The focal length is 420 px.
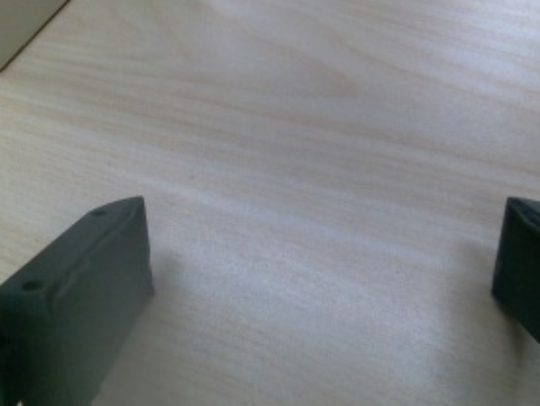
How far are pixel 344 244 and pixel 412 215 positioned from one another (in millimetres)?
21

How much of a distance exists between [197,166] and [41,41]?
0.249 feet

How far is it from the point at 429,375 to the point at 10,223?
0.111 meters

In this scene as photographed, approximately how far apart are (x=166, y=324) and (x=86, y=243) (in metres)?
0.037

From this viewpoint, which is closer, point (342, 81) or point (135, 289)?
point (135, 289)

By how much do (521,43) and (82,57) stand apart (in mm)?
148

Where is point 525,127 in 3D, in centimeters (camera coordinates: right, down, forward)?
(7.7, -2.3, 12.4)

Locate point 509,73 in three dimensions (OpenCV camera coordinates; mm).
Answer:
(78, -42, 134)

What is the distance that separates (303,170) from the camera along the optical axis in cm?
11.9

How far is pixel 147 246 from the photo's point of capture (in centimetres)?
8.8

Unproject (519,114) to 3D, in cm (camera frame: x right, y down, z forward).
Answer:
(7.7, -2.7, 12.6)

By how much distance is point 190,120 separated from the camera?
12.8 cm

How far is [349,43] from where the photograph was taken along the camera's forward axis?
5.55 inches

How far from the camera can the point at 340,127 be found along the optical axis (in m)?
0.125

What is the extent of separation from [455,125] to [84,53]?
12.1cm

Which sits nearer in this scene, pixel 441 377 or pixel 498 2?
pixel 441 377

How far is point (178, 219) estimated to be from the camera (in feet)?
0.369

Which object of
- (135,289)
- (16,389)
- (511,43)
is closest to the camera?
(16,389)

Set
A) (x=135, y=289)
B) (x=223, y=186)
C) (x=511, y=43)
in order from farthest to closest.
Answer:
1. (x=511, y=43)
2. (x=223, y=186)
3. (x=135, y=289)

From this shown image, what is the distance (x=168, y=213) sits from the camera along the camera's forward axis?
0.113 meters

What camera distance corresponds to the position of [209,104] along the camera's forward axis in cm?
13.0

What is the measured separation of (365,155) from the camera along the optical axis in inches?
4.74

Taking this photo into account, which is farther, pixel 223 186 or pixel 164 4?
pixel 164 4
